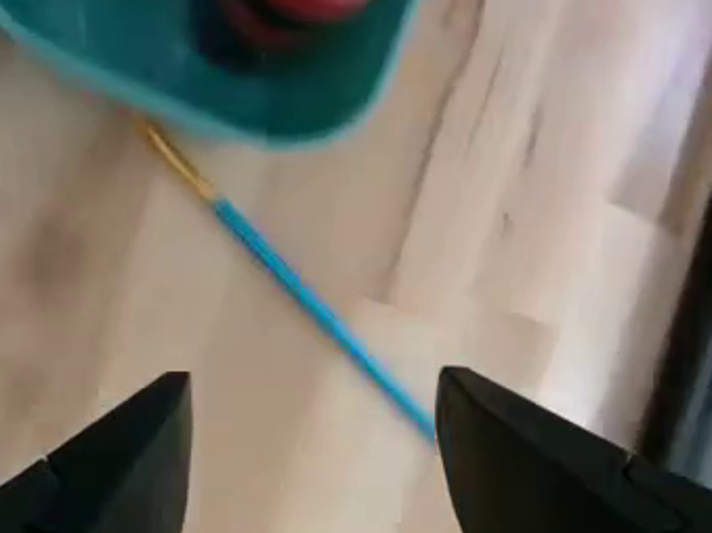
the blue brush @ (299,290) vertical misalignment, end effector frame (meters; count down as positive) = 0.03
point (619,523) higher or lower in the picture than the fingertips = lower
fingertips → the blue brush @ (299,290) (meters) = 0.13
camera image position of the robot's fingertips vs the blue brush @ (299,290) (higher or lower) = lower
